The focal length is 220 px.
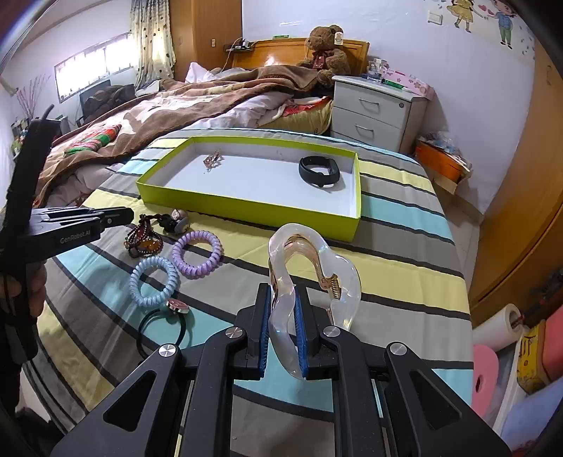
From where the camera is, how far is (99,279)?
175 millimetres

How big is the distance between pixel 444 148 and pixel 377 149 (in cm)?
92.7

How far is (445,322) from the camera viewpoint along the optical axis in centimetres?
14.6

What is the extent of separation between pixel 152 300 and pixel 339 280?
154 millimetres

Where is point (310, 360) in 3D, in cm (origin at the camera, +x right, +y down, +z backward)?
(1.0, 4.2, -6.4)

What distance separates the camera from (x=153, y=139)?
0.56m

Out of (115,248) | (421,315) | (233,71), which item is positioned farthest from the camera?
(233,71)

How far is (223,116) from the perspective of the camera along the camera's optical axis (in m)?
0.65

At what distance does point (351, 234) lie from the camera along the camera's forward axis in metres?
0.20

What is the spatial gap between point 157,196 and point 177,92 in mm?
1560

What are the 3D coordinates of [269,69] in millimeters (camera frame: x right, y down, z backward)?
(-61, -963, -975)

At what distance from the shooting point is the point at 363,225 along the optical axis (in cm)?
23.1

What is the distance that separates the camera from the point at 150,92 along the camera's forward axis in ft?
5.55

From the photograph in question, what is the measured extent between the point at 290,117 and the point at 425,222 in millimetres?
834

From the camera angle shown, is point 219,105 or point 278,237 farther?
point 219,105

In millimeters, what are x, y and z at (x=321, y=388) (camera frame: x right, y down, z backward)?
(29, 108, -123)

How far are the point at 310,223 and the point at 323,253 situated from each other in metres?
0.09

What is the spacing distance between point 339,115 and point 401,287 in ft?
3.34

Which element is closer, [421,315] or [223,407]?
[223,407]

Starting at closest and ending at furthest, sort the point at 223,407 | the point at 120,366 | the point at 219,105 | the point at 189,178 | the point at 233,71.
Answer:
the point at 223,407 < the point at 120,366 < the point at 189,178 < the point at 219,105 < the point at 233,71

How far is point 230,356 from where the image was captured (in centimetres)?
6.5

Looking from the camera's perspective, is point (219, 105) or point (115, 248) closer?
point (115, 248)

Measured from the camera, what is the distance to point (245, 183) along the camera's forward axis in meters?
0.28
